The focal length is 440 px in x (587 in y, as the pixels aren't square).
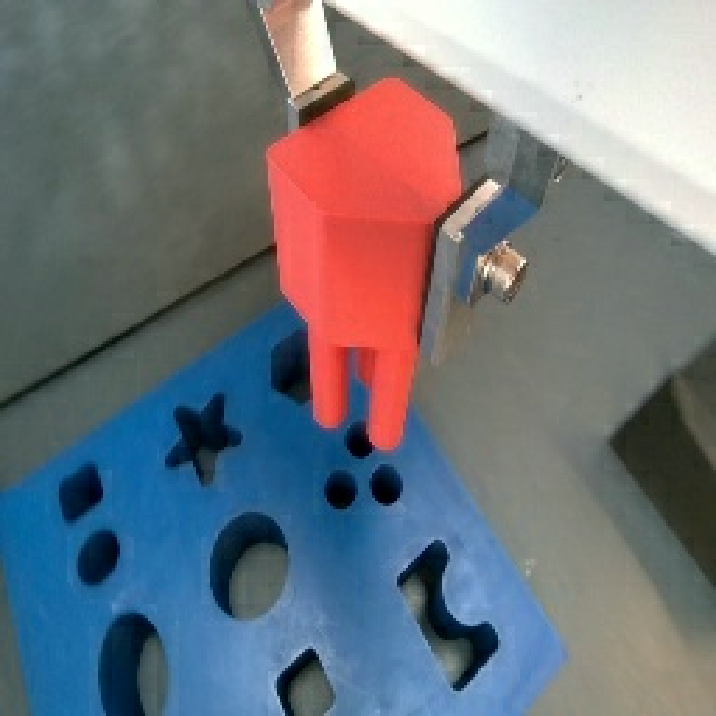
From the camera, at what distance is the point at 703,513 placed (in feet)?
0.89

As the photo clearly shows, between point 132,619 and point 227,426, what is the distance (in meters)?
0.09

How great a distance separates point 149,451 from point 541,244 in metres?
0.35

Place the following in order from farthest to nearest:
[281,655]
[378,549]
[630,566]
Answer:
[630,566]
[378,549]
[281,655]

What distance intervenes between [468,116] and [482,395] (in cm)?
23.5

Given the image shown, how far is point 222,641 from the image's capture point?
221 millimetres

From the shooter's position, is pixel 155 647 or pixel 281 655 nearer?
pixel 281 655

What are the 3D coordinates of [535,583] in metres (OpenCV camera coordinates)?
(0.121, 0.108, 0.282)

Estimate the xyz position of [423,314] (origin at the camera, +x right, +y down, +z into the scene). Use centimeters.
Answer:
(2.3, -1.1, 13.9)

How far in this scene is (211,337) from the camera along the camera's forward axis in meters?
0.35

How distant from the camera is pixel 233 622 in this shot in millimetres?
225

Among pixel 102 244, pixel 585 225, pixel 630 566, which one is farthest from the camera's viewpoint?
pixel 585 225

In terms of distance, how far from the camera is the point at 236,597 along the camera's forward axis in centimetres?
27.5

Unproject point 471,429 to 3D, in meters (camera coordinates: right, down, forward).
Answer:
(0.091, 0.038, 0.326)

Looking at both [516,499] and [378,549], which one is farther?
[516,499]

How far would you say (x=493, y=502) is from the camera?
30.4cm

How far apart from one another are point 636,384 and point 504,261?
30.5 centimetres

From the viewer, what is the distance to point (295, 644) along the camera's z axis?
0.727ft

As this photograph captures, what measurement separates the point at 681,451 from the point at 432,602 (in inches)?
6.74

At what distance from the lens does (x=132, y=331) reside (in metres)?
0.35

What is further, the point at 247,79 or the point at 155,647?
the point at 247,79

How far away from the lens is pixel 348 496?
0.894 feet

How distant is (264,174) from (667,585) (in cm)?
37.3
